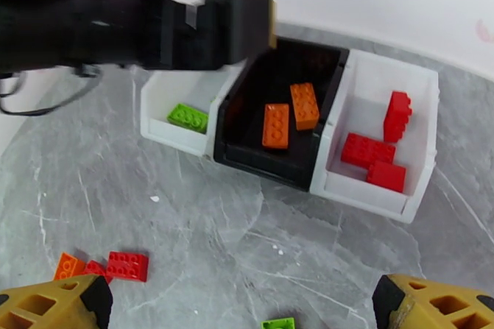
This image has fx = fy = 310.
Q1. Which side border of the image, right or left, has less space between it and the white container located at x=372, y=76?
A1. right

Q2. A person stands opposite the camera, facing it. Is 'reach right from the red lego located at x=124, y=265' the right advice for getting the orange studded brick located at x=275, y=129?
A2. no

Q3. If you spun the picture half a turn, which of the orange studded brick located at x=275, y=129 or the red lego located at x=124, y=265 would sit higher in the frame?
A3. the red lego

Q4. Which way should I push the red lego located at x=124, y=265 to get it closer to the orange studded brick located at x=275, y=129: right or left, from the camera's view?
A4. right

